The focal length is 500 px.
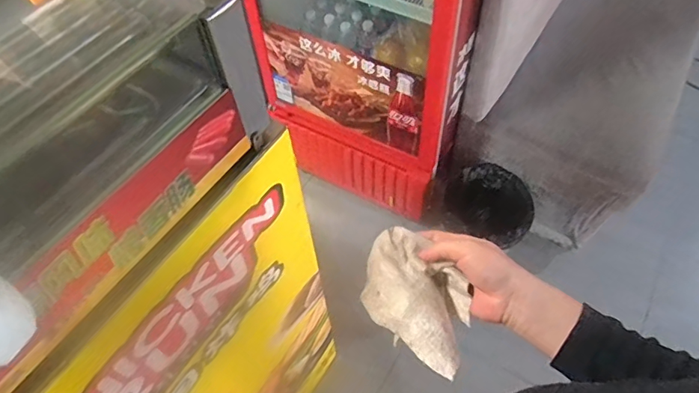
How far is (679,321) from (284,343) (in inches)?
49.80

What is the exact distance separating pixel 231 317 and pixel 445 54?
2.694ft

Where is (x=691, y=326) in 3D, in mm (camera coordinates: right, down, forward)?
(1059, 404, 1563)

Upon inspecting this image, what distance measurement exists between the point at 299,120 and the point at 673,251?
127.3 cm

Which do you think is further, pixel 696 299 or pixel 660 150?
pixel 660 150

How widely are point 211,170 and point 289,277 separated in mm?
427

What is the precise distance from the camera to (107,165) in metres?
0.53

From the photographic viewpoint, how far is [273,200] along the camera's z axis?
0.75 meters

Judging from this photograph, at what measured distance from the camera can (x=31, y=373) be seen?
518 mm

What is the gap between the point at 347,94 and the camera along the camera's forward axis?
1.44 meters

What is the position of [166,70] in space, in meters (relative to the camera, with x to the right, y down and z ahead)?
(-0.214, -0.147, 0.586)

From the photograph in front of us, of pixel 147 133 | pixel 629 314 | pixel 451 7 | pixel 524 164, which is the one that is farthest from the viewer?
pixel 629 314

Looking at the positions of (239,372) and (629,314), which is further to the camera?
(629,314)

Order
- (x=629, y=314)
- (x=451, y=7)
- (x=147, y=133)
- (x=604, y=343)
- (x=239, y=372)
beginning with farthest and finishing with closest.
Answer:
(x=629, y=314) > (x=451, y=7) > (x=239, y=372) > (x=147, y=133) > (x=604, y=343)

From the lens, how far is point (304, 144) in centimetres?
170.7

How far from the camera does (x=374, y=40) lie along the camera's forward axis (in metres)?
1.52

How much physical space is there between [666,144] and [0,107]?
1.92m

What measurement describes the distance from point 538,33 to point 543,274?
30.63 inches

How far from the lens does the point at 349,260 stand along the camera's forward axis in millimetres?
1829

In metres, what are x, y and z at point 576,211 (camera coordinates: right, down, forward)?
(0.680, 0.045, 1.506)

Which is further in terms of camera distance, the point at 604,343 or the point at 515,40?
the point at 515,40

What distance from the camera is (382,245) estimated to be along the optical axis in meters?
0.56

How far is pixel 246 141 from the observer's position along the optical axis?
2.150ft
